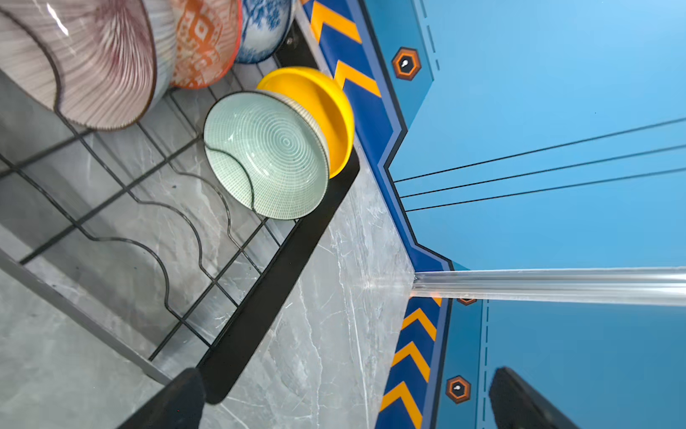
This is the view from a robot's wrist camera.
The camera's distance to the spot at (595, 24) comes out to 33.4 cm.
Looking through the camera, the spot at (681, 3) is about 29.9 cm away.
Along the camera's viewing axis, the spot at (436, 390) is 52.0 cm out.
The scene depth at the spot at (131, 383) is 20.6 cm.
